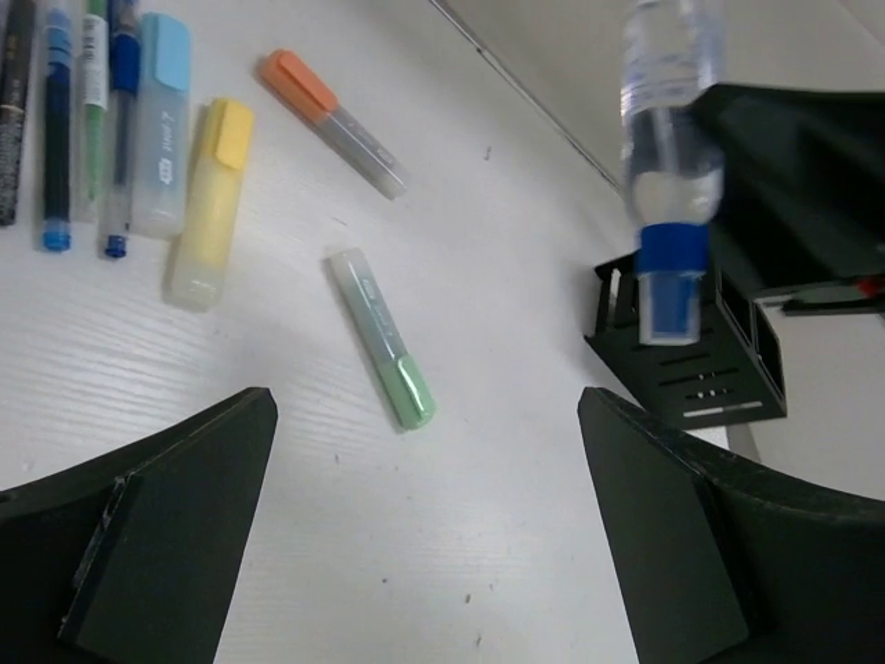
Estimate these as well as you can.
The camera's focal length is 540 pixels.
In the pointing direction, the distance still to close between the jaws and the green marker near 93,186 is 11.9cm.
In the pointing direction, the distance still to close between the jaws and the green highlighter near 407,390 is 10.1cm.
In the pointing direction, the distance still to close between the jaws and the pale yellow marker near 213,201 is 14.1cm.
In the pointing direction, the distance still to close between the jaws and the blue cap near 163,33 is 20.4cm.
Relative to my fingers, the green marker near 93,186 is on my left.
